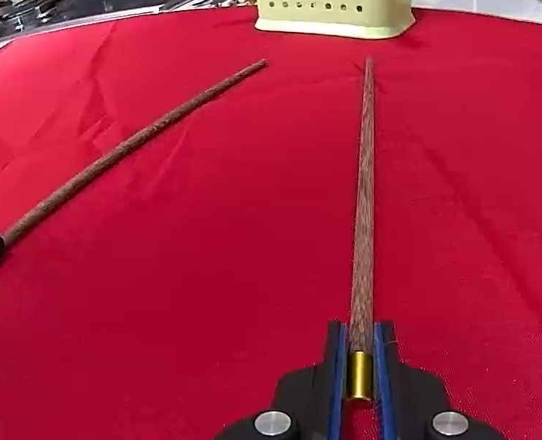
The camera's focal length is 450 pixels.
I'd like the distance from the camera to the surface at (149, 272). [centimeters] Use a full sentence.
From the viewpoint of this photo, the surface at (149, 272) is 17.0 centimeters away.
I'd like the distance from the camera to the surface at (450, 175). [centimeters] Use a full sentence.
From the viewpoint of this photo, the surface at (450, 175) is 18.9 centimeters away.
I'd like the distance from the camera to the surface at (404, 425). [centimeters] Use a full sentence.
From the viewpoint of this photo, the surface at (404, 425) is 7.4 centimeters away.
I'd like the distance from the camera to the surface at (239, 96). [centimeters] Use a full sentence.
From the viewpoint of this photo, the surface at (239, 96) is 28.1 centimeters away.
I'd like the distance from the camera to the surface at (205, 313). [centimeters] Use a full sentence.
From the viewpoint of this photo, the surface at (205, 313) is 15.1 centimeters away.
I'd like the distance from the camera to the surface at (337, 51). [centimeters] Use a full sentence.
From the viewpoint of this photo, the surface at (337, 51) is 32.6 centimeters away.
